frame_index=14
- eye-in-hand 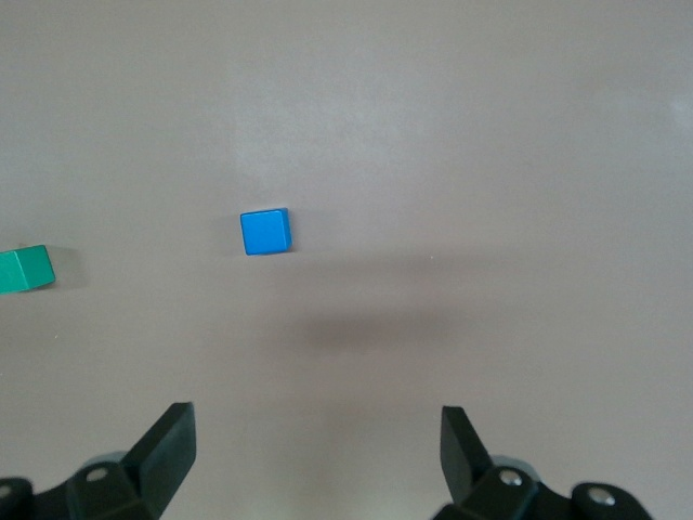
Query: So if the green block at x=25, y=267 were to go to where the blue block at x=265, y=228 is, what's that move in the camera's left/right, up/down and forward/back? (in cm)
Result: Right: 29.8 centimeters, up: 4.8 centimeters, back: 1.1 centimeters
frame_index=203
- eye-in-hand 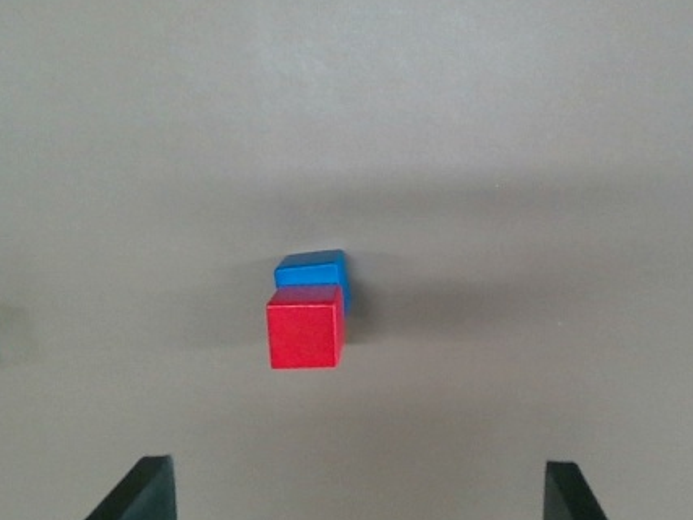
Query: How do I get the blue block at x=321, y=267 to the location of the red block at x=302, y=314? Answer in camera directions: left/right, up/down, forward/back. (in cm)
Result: Left: 0.7 centimeters, down: 3.1 centimeters, back: 4.9 centimeters
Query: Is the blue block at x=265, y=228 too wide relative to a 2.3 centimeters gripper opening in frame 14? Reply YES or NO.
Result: YES
